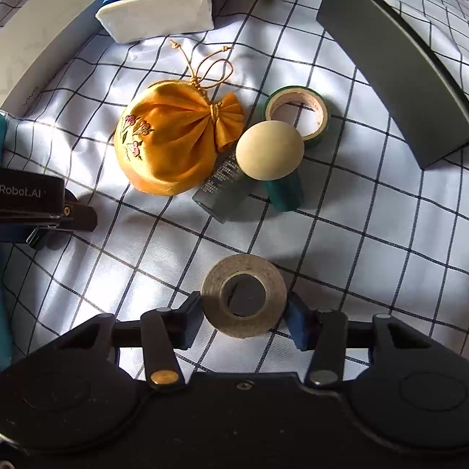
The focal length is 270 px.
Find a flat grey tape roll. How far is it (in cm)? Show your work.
Pixel: (242, 318)
Edge pixels: (237, 254), (251, 336)
Size in pixels = √((251 − 237)² + (336 − 254)²) = 83 px
Physical size ≈ 4.1 cm
Distance from the camera = focal length × physical size / size in pixels = 270 × 4.1 / 83 = 13.3 cm
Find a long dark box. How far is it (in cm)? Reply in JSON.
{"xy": [404, 79], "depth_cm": 13.6}
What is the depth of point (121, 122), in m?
0.153
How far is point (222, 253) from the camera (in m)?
0.180
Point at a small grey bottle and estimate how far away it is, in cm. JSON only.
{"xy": [225, 188], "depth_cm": 16.2}
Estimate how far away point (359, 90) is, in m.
0.176
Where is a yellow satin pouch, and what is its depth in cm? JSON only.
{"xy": [170, 144], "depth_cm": 15.2}
